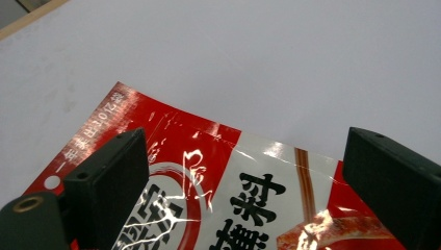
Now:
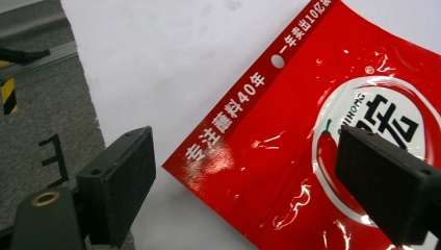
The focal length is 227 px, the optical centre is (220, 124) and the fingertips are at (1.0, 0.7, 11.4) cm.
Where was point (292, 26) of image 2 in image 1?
[77, 137]
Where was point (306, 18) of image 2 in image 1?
[94, 123]
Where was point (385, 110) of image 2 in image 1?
[156, 200]
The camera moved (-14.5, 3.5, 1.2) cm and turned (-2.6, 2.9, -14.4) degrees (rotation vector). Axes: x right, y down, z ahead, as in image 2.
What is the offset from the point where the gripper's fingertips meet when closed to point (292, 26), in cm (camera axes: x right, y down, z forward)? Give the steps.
Same point in image 1: (77, 137)
Lens distortion: small
With the camera's turn undone = (77, 137) rotated by (2.6, -2.9, 14.4) degrees = (63, 88)
Disparity in x = 63 - 292 = -229 px
Pixels from centre = 63 - 220 = -157 px
Depth = (focal length * move right - pixels from centre * move ahead) / disparity = (227 * (-14.5) - (-157) * 1.2) / (-229) = (-3291.5 - (-188.4)) / (-229) = -3103.1 / (-229) = 13.6 cm
Right of the camera = (x - centre x) * depth / focal length = (292 - 220) * 13.6 / 227 = 4.3 cm
Down from the camera = (y - centre y) * depth / focal length = (26 - 124) * 13.6 / 227 = -5.9 cm
From the fingertips = (right, down, depth) - fingertips = (4.3, -5.9, 13.6) - (1.0, 0.7, 11.4) = (3.3, -6.6, 2.2) cm
Between the fingers? no
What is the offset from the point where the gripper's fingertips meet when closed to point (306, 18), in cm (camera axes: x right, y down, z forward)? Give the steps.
Same point in image 1: (94, 123)
Lens distortion: small
With the camera's turn undone = (94, 123) rotated by (2.6, -2.9, 14.4) degrees = (84, 79)
Disparity in x = 84 - 306 = -222 px
Pixels from centre = 84 - 220 = -136 px
Depth = (focal length * move right - pixels from centre * move ahead) / disparity = (227 * (-14.5) - (-136) * 1.2) / (-222) = (-3291.5 - (-163.2)) / (-222) = -3128.3 / (-222) = 14.1 cm
Right of the camera = (x - centre x) * depth / focal length = (306 - 220) * 14.1 / 227 = 5.3 cm
Down from the camera = (y - centre y) * depth / focal length = (18 - 124) * 14.1 / 227 = -6.6 cm
From the fingertips = (right, down, depth) - fingertips = (5.3, -6.6, 14.1) - (1.0, 0.7, 11.4) = (4.3, -7.3, 2.7) cm
Between the fingers? no
